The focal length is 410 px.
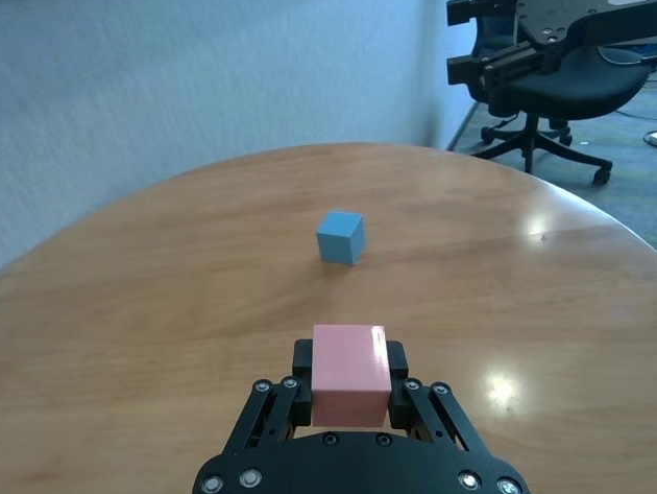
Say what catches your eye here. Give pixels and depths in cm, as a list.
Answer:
- pink block (349, 374): 14.7 cm
- black office chair (563, 84): 138.4 cm

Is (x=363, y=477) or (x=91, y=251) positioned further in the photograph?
(x=91, y=251)

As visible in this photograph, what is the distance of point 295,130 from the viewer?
82.3cm

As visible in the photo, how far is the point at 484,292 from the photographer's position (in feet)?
0.96

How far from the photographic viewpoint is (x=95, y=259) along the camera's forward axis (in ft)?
1.29

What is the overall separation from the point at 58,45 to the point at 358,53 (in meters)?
0.73

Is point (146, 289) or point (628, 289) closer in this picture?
point (628, 289)

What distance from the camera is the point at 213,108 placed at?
61.8 centimetres

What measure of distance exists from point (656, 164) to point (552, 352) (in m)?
1.97

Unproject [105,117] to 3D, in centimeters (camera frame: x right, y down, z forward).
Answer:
(-26.0, -15.1, 47.3)

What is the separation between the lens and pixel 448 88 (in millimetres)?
1823

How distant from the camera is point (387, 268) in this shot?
1.073ft

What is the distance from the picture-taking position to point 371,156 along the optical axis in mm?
480

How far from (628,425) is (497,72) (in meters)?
0.23

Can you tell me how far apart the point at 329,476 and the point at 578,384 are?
0.20m

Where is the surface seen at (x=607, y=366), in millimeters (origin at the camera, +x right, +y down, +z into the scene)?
(161, 69, 236)

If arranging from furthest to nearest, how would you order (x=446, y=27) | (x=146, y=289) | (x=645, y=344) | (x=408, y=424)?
(x=446, y=27), (x=146, y=289), (x=645, y=344), (x=408, y=424)

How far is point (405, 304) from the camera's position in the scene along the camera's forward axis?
0.968 ft
